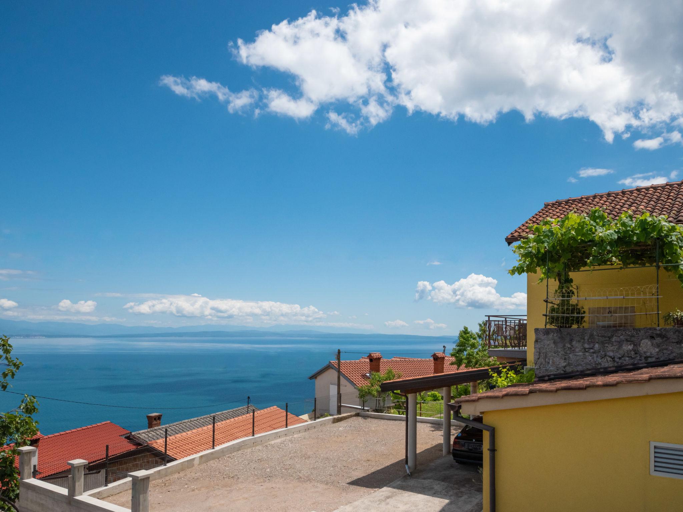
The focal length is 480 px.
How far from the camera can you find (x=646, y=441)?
23.6 feet

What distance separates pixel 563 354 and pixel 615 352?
99 centimetres

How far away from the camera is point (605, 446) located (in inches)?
297

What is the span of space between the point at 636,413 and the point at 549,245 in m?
4.53

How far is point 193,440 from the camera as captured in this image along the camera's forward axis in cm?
2030

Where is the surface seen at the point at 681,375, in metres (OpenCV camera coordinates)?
(4.80, 1.69, 6.81)

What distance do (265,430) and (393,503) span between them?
11726mm

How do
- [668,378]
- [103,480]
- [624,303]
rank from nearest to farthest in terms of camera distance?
[668,378]
[624,303]
[103,480]

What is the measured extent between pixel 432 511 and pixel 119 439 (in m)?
23.5

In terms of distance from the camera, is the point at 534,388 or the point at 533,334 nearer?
the point at 534,388

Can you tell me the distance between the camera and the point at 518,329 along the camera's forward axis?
54.1 feet

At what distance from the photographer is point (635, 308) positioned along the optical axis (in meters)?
11.9

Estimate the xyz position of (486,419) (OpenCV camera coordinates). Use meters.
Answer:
(2.62, 2.97, 8.72)

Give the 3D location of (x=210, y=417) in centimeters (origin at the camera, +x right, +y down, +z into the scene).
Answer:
(-828, 1023, 3053)

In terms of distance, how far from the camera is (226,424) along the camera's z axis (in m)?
22.8

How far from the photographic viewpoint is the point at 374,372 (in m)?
40.8

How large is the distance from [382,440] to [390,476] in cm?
428

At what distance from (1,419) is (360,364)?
126ft

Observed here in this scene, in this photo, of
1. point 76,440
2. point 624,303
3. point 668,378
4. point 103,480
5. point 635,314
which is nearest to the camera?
point 668,378

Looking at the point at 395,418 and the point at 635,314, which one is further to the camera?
the point at 395,418

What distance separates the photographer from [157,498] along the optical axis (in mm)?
12203

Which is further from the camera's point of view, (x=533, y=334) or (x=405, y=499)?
(x=533, y=334)

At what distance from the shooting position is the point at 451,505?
33.8ft
